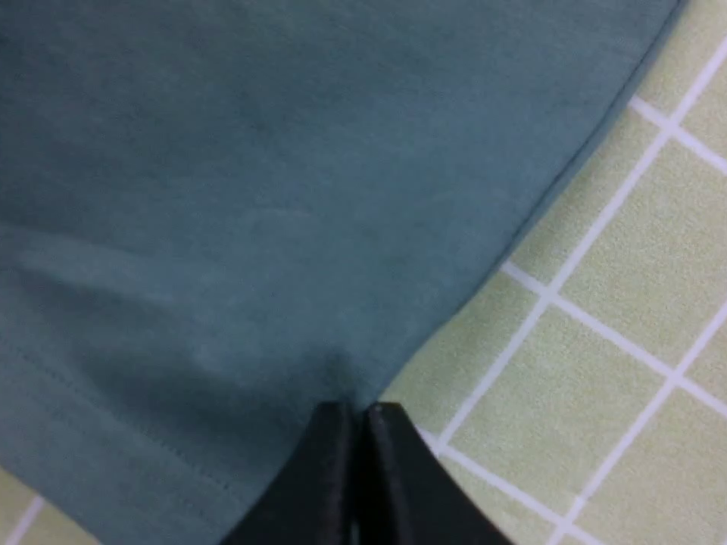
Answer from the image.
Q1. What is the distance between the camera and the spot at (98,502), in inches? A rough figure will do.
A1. 7 in

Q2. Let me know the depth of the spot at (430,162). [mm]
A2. 164 mm

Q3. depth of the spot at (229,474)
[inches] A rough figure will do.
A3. 7 in

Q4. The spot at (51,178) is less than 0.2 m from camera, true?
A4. Yes

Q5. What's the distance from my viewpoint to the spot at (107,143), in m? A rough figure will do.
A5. 0.16 m

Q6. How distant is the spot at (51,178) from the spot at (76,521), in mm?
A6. 84 mm

